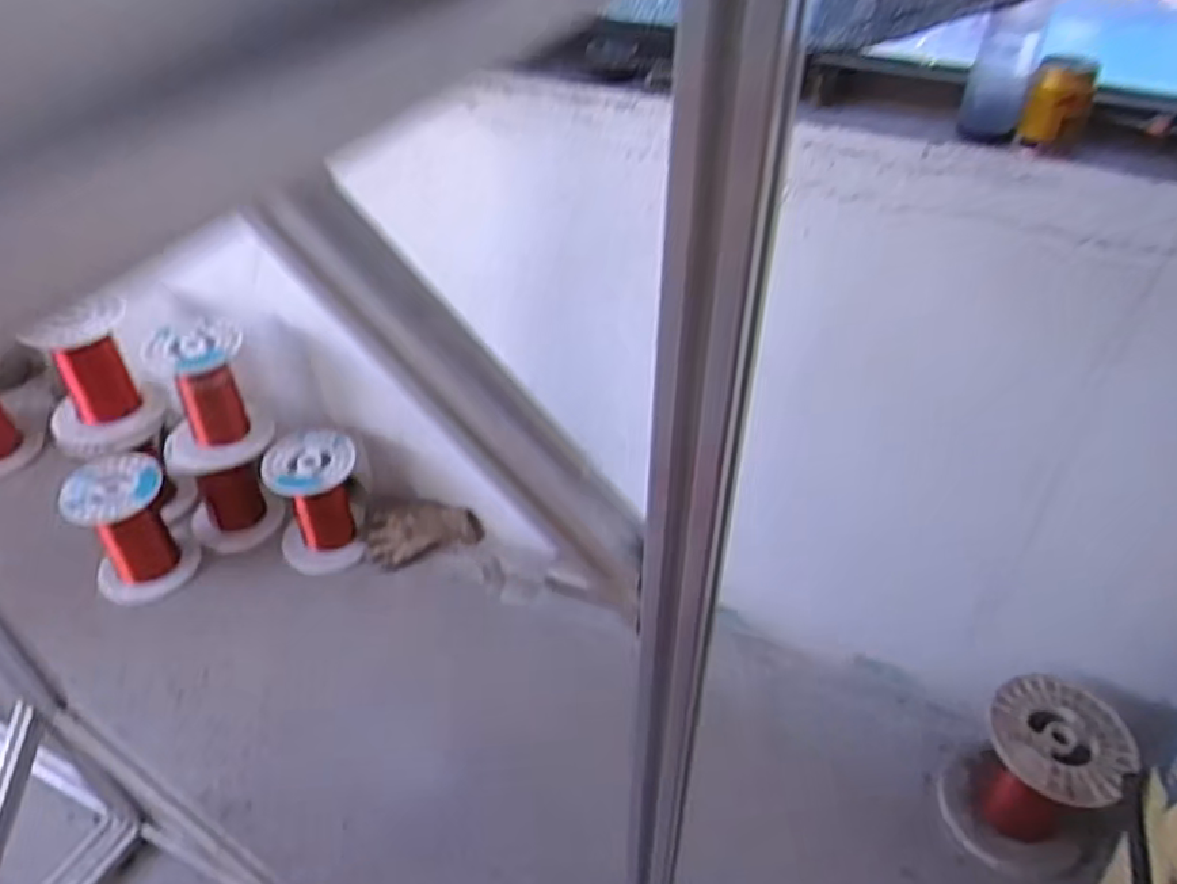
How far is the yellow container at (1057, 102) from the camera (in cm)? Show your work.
Edge pixels: (1072, 57), (1044, 149)
True size: about 10.6 cm
Size in pixels = sqrt((1072 - 1044)^2 + (149 - 57)^2) = 96 px
Focal length: about 860 px
Depth = focal length * true size / size in pixels = 860 * 10.6 / 96 = 95.0 cm
